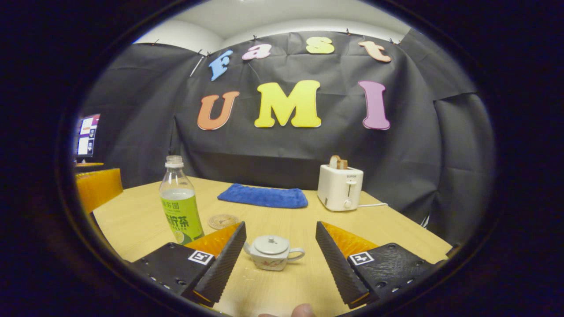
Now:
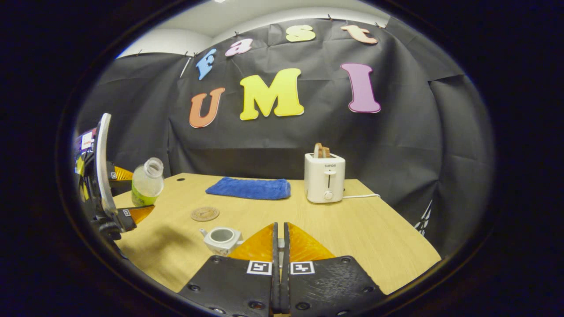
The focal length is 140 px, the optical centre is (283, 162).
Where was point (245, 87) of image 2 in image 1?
[262, 93]
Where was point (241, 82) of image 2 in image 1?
[259, 88]
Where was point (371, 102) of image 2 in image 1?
[382, 120]
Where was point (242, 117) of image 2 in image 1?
[257, 124]
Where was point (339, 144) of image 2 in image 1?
[351, 158]
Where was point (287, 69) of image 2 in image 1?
[307, 81]
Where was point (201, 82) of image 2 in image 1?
[213, 84]
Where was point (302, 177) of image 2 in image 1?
[315, 187]
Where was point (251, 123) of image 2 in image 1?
[265, 131]
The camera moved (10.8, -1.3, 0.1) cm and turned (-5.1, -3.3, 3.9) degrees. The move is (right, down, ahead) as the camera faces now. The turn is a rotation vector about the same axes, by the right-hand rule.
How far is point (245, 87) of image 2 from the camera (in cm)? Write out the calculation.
Match in image 1: (262, 93)
Lens distortion: too large to triangulate
Depth by eye ≈ 69.5 cm
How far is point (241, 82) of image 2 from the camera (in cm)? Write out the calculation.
Match in image 1: (259, 88)
Lens distortion: too large to triangulate
Depth by eye ≈ 69.6 cm
